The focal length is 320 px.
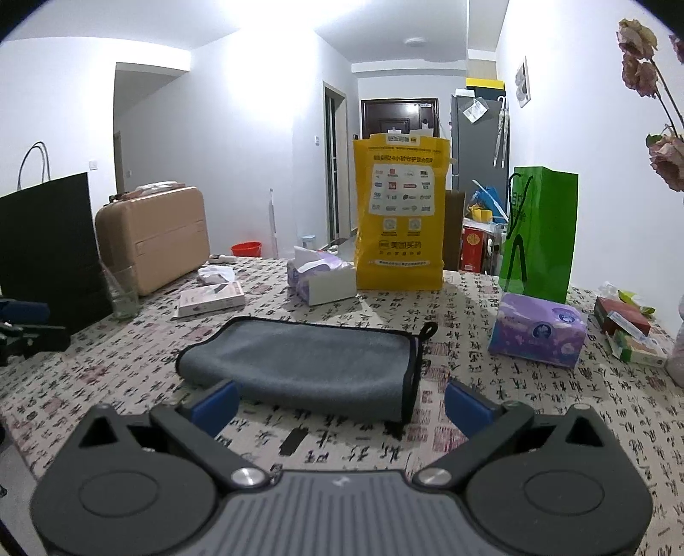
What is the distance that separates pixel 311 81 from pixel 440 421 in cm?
358.9

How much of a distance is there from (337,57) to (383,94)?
3.455 feet

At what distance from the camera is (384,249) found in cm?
58.6

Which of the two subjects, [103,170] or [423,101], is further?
[423,101]

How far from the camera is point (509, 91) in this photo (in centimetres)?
206.4

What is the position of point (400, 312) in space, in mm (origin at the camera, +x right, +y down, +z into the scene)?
(99, 7, 549)

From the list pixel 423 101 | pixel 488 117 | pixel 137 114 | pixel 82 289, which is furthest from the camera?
pixel 423 101

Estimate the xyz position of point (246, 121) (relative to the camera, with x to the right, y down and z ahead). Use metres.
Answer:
(-0.972, -1.863, 2.662)

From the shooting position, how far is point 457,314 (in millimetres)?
527

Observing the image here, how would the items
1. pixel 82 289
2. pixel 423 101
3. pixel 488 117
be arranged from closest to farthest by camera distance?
pixel 82 289
pixel 488 117
pixel 423 101

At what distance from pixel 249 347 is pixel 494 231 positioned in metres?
1.89

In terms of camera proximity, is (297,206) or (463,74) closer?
(297,206)

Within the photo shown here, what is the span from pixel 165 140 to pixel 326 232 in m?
2.36

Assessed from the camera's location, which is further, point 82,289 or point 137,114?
point 137,114

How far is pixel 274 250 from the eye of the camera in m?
3.14

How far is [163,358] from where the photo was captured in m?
0.42

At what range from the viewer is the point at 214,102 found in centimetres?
265.5

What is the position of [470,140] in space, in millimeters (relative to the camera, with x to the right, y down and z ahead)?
(1208, -1596, 2554)

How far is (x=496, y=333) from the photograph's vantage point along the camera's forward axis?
0.40 meters

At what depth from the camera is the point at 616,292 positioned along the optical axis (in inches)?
20.17

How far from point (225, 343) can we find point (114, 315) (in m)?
0.35

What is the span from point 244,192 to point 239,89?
1.13 meters

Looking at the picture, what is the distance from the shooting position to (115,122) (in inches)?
120.87
